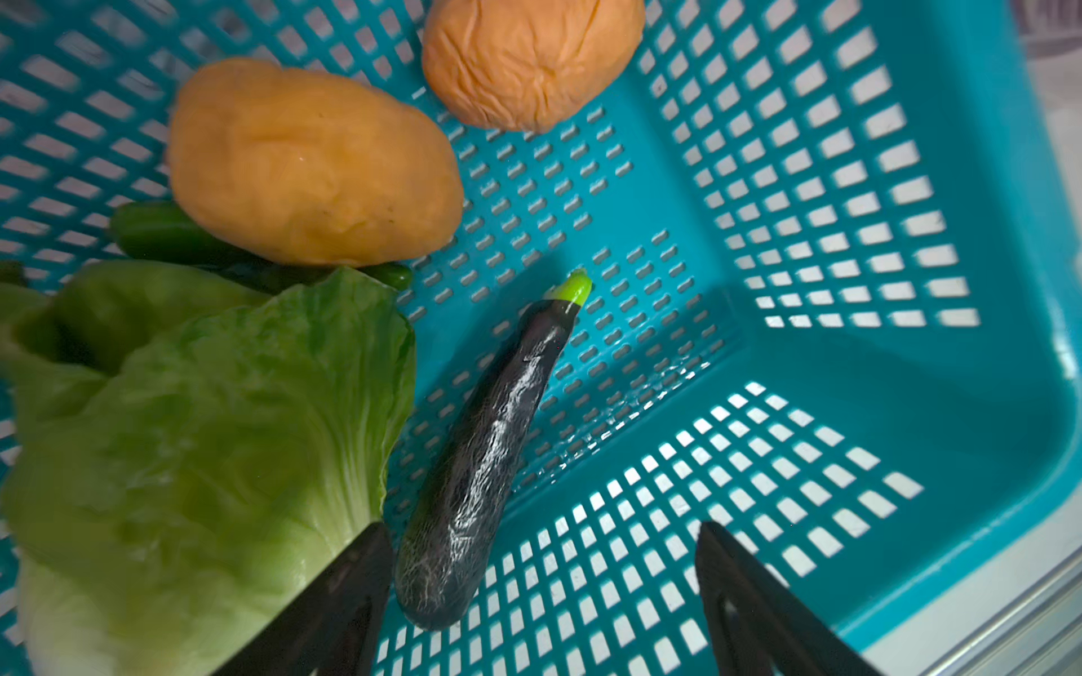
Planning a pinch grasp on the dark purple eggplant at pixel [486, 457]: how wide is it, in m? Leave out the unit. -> 0.03
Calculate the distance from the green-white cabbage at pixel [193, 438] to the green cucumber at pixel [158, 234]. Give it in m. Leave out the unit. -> 0.08
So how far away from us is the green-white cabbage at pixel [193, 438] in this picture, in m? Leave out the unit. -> 0.10
